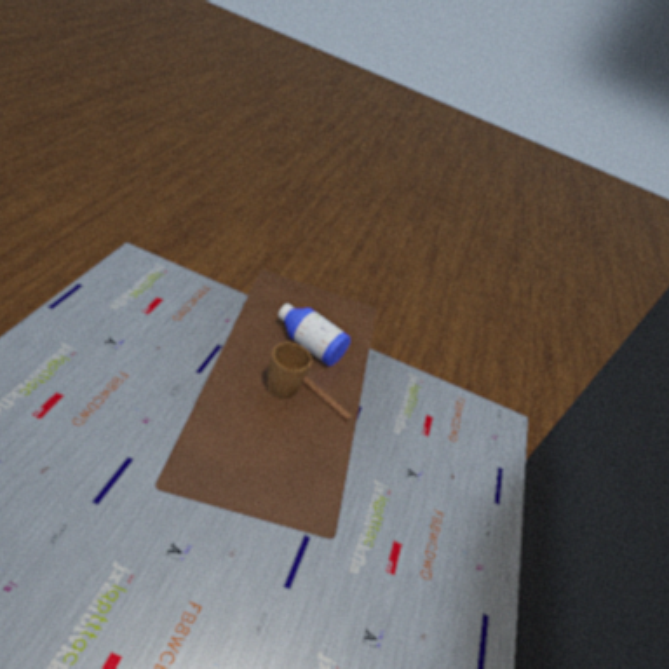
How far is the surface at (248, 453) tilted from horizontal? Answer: 0°
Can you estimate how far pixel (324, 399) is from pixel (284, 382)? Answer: 8.9 centimetres
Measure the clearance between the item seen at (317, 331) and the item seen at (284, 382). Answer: 6.2 centimetres
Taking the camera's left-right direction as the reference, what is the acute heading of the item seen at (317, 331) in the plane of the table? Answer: 37°
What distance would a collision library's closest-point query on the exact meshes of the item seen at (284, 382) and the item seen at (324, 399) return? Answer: 1.1 centimetres
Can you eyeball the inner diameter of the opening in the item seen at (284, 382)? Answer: 6.1 centimetres
